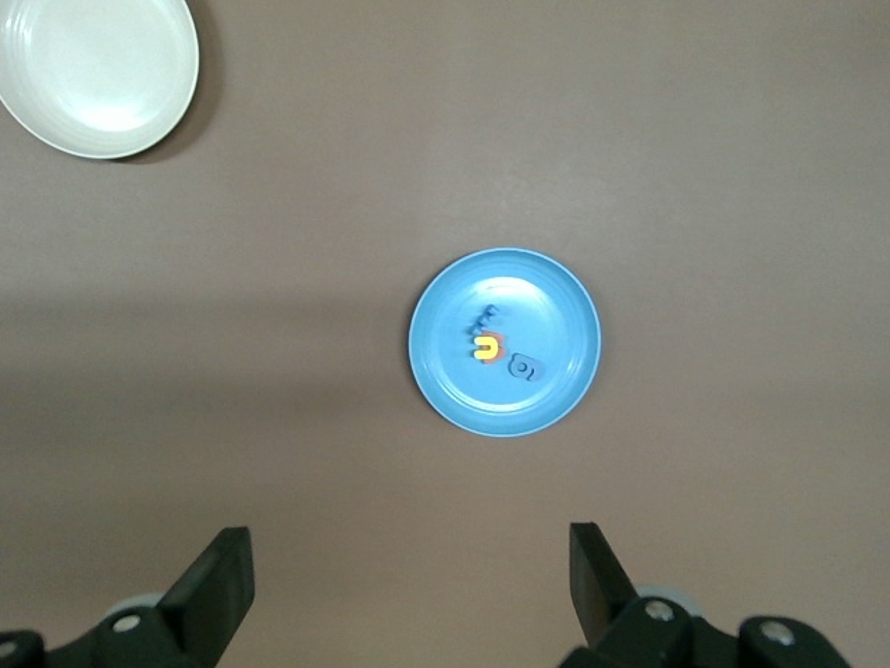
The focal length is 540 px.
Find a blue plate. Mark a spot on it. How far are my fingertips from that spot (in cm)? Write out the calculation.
Where the fingertips would meet: at (412, 532), depth ≈ 16.4 cm
Blue plate: at (505, 323), depth ≈ 56.8 cm
Ahead = object depth − fingertip depth = 56.8 − 16.4 = 40.4 cm
Right of the fingertips ≈ 7.1 cm
Down from the fingertips ≈ -7.3 cm
Distance = √(ahead² + right² + down²) = √(40.4² + 7.1² + (-7.3)²) = 41.7 cm
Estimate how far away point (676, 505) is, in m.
0.610
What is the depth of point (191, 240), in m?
0.550
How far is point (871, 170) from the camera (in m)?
0.555
